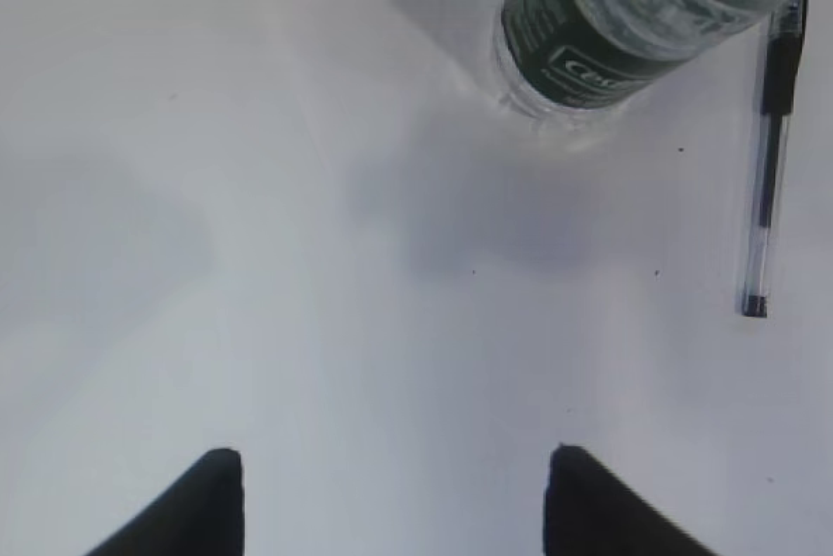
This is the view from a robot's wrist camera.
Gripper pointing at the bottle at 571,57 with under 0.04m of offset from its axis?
no

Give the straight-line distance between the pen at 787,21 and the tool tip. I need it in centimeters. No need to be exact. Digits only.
28

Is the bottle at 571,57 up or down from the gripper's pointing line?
up

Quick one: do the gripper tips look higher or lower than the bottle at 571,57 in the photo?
lower

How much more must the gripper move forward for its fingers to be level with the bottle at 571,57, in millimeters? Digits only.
127

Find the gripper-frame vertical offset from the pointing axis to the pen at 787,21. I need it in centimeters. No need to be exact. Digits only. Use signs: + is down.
-8

